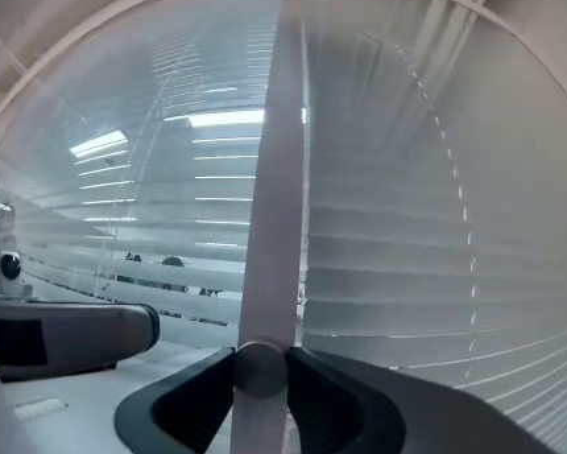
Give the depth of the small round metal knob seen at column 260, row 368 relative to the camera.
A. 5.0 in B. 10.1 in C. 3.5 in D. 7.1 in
C. 3.5 in

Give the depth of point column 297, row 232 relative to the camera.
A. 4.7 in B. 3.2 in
A. 4.7 in

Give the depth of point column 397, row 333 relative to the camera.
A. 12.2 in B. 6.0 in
B. 6.0 in

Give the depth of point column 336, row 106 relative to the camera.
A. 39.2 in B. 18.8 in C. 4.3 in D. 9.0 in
D. 9.0 in

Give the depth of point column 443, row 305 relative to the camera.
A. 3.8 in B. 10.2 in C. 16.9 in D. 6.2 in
D. 6.2 in

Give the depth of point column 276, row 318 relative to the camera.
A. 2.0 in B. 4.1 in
B. 4.1 in

